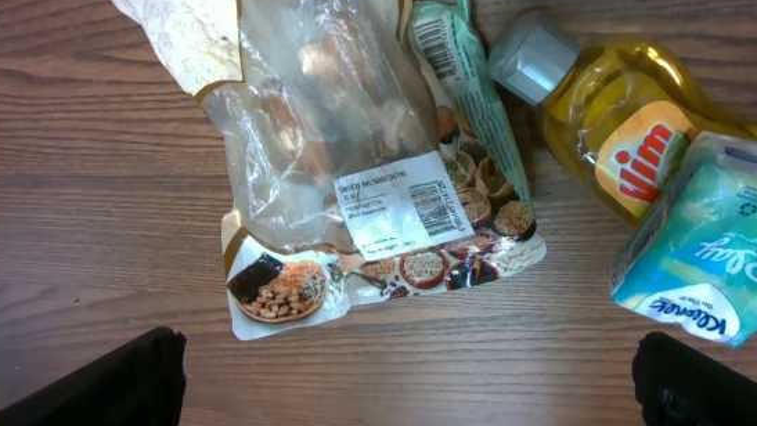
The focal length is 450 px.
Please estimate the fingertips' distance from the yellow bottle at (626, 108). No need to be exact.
12 cm

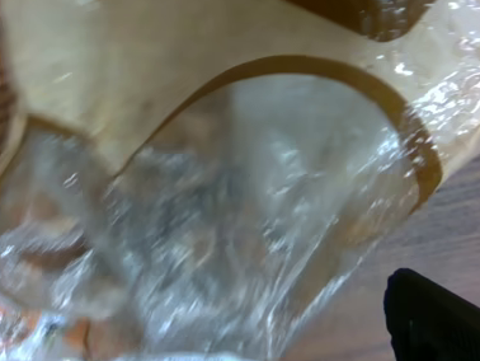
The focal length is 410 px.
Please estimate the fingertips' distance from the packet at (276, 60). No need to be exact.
6 cm

